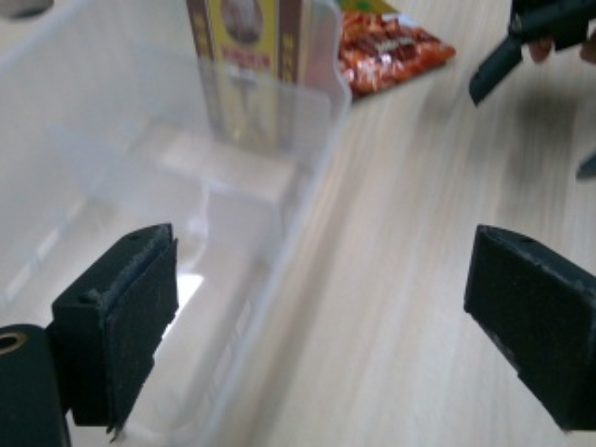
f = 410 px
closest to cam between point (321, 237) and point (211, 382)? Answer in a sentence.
Point (211, 382) is the nearer one.
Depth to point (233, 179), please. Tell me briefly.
About 10.4 inches.
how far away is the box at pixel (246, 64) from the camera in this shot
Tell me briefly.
Depth: 8.7 inches.
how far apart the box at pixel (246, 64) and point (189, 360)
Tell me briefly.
Close to 6.3 inches.
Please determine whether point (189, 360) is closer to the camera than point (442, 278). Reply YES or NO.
YES.
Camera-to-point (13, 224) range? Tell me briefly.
Somewhere near 8.0 inches.
